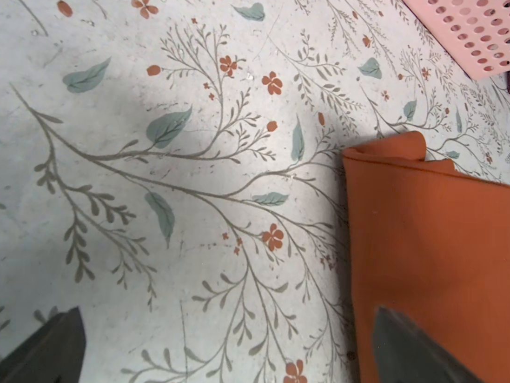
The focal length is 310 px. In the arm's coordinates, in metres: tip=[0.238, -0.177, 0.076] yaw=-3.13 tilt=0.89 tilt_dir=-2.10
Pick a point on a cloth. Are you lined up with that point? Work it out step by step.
Cloth: pixel (433, 229)
Going straight down, the gripper lands at: (151, 297)
Error right in the image ~ 0.144 m
Error up in the image ~ 0.028 m
Image right, in the arm's axes = (cos(yaw), sin(yaw)) = (cos(-3.13), sin(-3.13)) = (-1.000, -0.012)
Image up, in the arm's axes = (-sin(yaw), cos(yaw)) = (0.012, -1.000)
Move = error right * image right + error up * image up = 0.144 * (-1.000, -0.012) + 0.028 * (0.012, -1.000) = (-0.144, -0.030) m
New position = tip + move = (0.238, -0.177) + (-0.144, -0.030) = (0.094, -0.207) m
Distance to move = sqrt((-0.144)**2 + (-0.030)**2) = 0.147 m
Lined up (within 0.02 m)? 0.147 >= 0.02, so no
